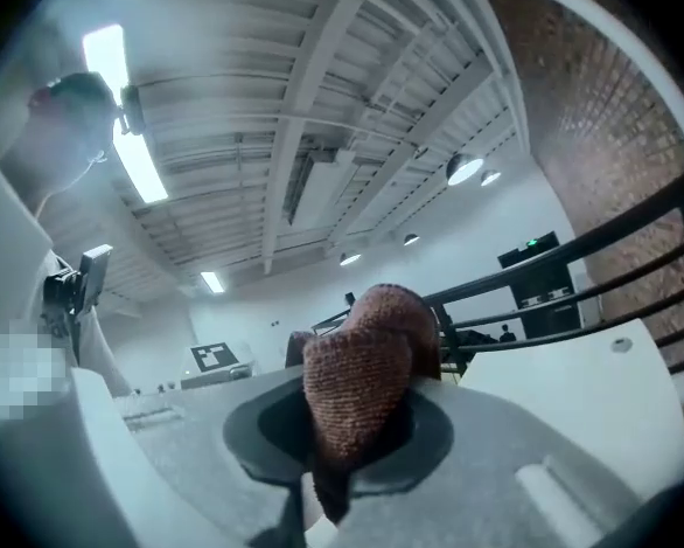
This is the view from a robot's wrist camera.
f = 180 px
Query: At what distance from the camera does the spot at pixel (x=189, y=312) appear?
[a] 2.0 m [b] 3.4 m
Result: b
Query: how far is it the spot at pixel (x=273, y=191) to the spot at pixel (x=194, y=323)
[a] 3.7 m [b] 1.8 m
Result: a
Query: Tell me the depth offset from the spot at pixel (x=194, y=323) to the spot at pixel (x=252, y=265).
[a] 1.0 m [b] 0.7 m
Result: a
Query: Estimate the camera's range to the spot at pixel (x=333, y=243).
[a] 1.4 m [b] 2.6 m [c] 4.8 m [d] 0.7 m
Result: c
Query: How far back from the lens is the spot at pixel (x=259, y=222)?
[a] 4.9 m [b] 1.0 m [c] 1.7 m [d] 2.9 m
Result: d
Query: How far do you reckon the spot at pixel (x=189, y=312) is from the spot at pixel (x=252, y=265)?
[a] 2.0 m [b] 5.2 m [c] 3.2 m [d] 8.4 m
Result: a
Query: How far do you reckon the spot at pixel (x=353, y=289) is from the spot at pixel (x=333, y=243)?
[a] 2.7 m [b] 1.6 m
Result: b
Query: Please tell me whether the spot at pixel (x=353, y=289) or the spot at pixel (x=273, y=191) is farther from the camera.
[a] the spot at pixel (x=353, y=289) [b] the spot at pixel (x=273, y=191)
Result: a
